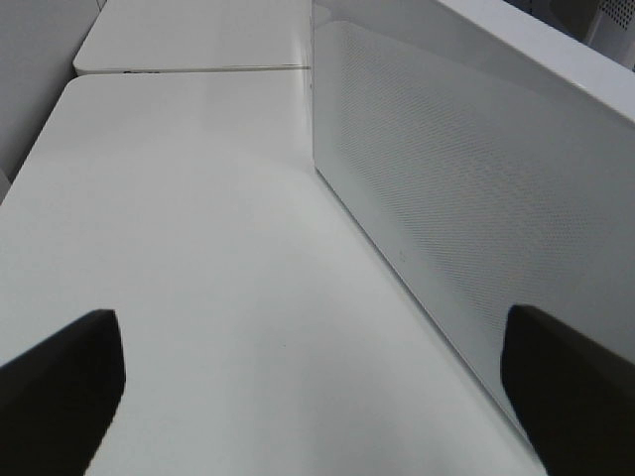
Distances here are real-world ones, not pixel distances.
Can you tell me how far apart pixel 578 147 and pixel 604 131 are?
1.4cm

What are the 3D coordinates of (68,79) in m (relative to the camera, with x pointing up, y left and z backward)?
(0.178, 0.322, -0.645)

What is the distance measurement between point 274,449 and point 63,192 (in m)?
0.32

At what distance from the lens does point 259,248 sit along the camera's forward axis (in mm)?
413

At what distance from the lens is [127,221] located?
44.1 cm

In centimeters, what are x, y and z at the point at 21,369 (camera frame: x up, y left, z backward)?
(-2.7, 5.2, -8.8)

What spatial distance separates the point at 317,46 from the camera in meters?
0.38

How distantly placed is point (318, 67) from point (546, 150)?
0.726 ft

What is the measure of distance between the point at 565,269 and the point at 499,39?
0.351ft

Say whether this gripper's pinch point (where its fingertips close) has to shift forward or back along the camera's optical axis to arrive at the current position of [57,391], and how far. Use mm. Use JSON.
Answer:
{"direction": "back", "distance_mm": 29}

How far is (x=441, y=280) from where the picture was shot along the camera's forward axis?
33.2 cm

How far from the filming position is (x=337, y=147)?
417mm

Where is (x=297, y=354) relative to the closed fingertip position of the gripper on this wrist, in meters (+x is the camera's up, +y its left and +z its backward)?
(-0.066, 0.013, -0.225)

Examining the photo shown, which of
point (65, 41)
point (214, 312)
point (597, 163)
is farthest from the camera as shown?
point (65, 41)

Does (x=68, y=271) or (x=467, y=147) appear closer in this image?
(x=467, y=147)

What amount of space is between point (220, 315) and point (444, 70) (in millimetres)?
234

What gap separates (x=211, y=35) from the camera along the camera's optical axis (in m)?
0.67

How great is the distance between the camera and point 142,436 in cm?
31.3

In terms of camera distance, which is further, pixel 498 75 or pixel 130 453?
pixel 130 453

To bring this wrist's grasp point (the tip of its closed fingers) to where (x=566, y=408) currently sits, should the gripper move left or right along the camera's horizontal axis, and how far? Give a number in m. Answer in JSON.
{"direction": "right", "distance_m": 0.049}

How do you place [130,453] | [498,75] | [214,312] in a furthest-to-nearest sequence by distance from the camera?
[214,312]
[130,453]
[498,75]

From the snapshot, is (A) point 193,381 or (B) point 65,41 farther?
(B) point 65,41

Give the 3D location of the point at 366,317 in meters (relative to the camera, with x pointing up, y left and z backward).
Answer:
(-0.075, -0.038, -0.362)

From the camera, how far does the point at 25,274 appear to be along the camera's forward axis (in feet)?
1.33

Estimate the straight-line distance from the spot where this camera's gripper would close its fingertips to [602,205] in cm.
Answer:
14.0

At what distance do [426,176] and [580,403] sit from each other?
0.22 m

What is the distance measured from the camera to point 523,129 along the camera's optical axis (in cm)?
21.9
